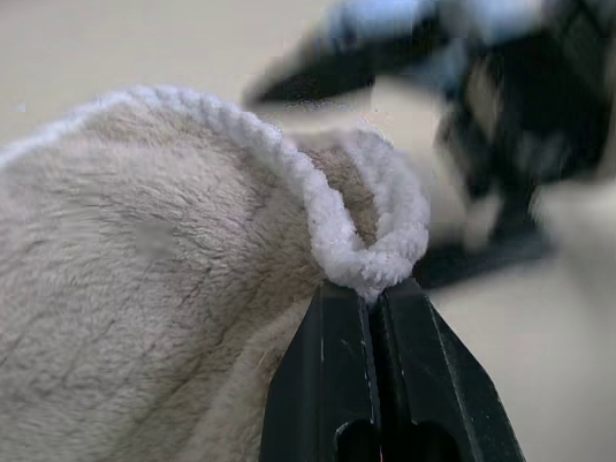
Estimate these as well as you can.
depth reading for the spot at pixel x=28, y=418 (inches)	3.7
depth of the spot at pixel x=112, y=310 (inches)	4.0
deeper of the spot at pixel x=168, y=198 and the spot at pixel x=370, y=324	spot at pixel x=168, y=198
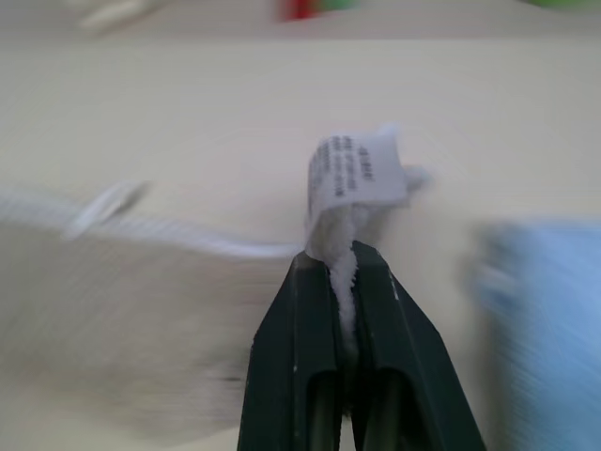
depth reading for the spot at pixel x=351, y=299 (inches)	2.7
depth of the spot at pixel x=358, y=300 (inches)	2.6
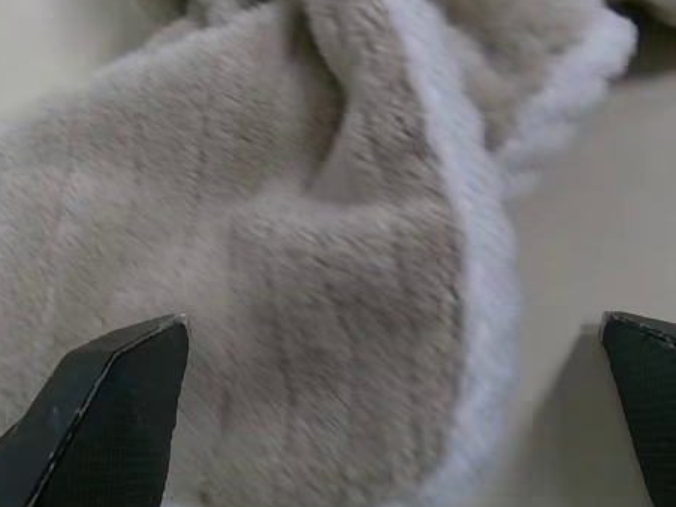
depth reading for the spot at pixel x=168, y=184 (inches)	4.3
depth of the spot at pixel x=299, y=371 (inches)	3.5
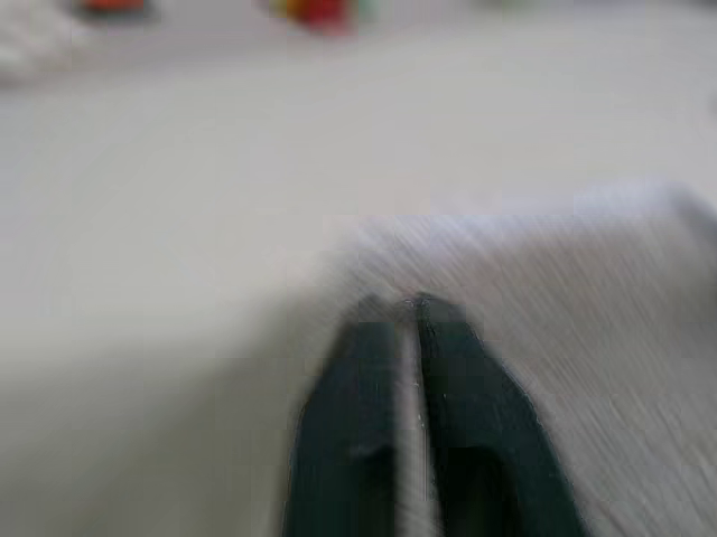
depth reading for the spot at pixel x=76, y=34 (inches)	11.9
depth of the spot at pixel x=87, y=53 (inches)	12.4
